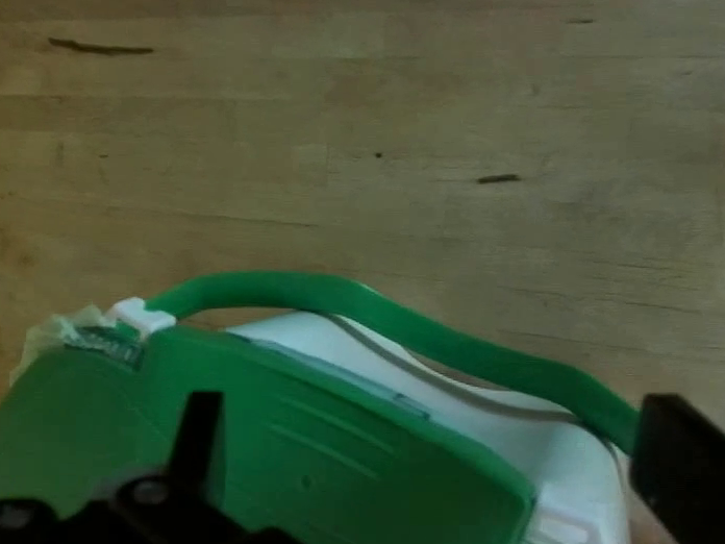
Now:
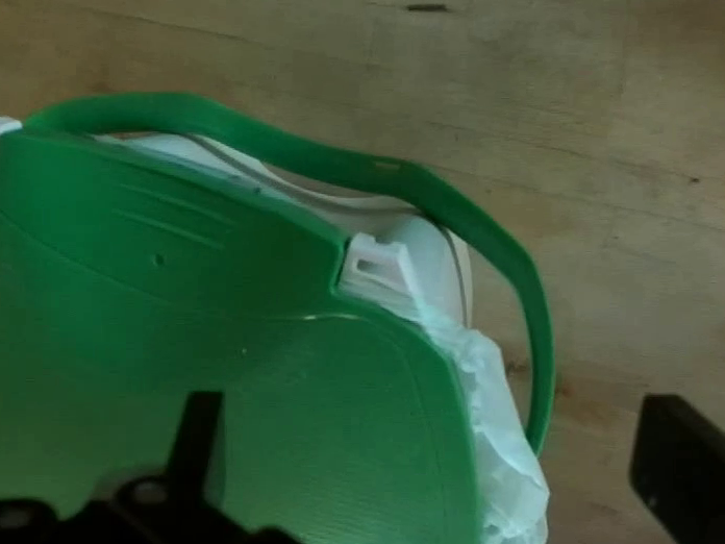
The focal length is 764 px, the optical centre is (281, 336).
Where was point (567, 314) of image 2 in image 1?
hidden
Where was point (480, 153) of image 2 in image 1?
[573, 317]
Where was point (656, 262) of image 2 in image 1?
out of view
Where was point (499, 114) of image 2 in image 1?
[588, 275]
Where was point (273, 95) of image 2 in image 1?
[352, 275]
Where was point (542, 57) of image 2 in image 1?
[626, 215]
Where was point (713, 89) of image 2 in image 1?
out of view
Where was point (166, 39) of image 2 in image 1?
[247, 232]
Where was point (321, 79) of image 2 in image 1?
[398, 256]
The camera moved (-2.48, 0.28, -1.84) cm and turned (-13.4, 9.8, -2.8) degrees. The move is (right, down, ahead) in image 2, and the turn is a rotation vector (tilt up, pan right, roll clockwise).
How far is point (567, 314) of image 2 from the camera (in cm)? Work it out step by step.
Same point in image 1: hidden, so can't triangulate
Depth ≈ 44.7 cm
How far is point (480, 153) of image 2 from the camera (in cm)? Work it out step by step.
Same point in image 1: (573, 317)
Lens distortion: small
Without the rotation = (573, 317) rotated by (13.4, -9.8, 2.8) degrees = (442, 150)
Shift in x = 442 - 480 = -38 px
Pixels from centre = 442 - 281 = 161 px
Depth = (focal length · move right - pixels from centre · move ahead) / shift = (764 · (-2.48) - 161 · (-1.84)) / (-38) = (-1894.72 - (-296.24)) / (-38) = -1598.48 / (-38) = 42.1 cm
